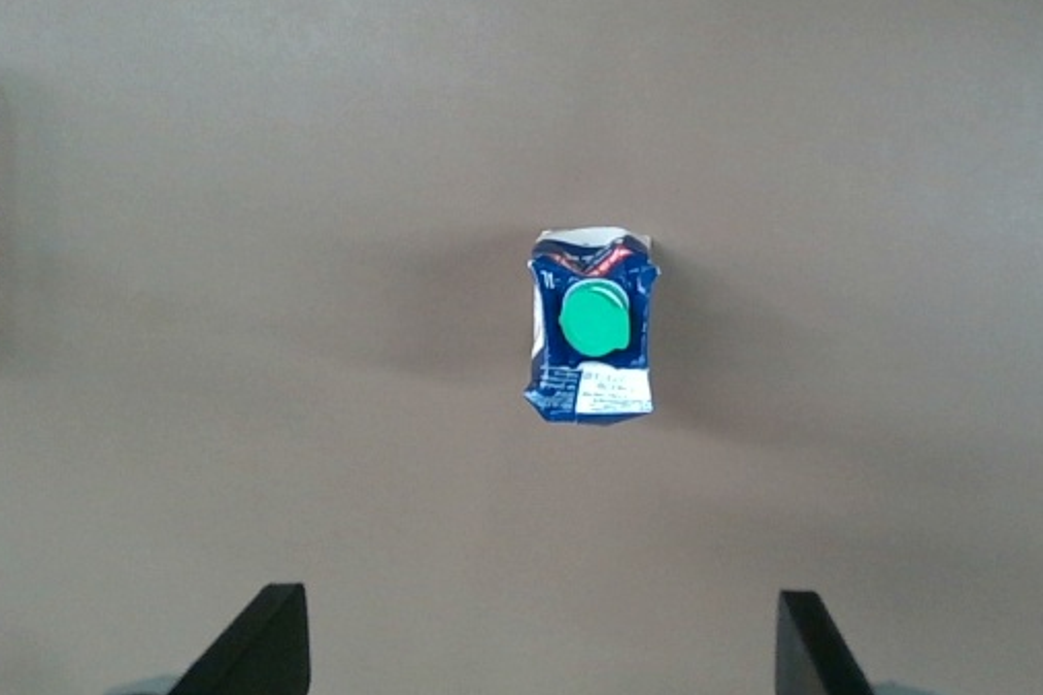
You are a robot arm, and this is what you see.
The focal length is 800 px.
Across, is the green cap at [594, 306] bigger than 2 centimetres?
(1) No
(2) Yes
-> 2
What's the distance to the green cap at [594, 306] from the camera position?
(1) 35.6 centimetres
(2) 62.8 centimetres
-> 1
